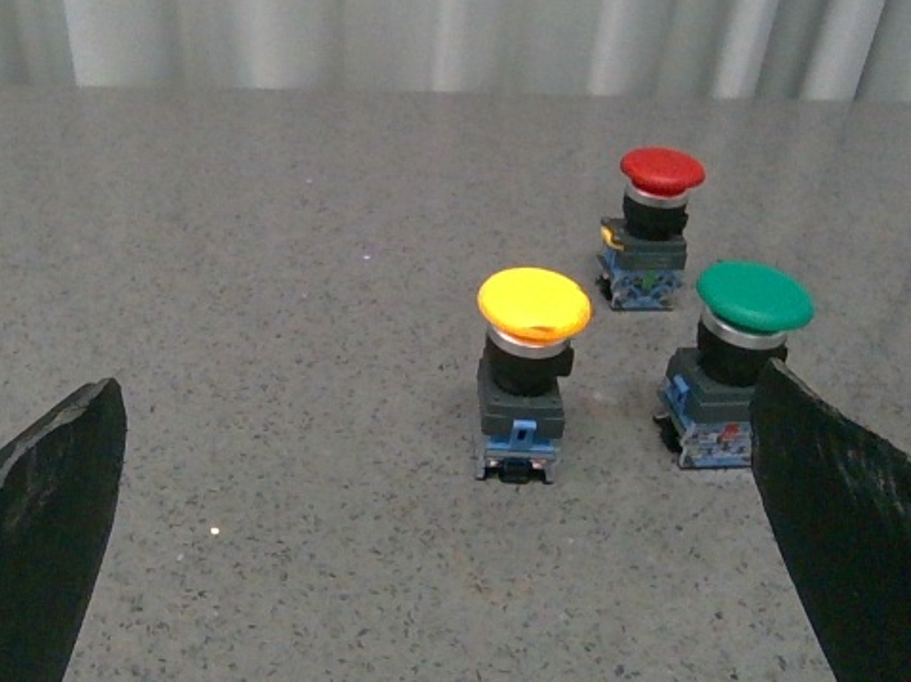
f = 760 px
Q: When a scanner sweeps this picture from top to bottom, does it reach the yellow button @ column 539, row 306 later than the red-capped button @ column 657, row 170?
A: yes
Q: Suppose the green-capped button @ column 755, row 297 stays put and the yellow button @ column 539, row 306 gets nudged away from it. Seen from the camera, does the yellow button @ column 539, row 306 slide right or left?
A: left
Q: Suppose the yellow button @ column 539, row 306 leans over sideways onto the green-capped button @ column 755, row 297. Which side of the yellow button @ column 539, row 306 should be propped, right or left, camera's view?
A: right
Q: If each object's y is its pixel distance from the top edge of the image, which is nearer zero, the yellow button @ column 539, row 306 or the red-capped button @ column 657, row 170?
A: the red-capped button
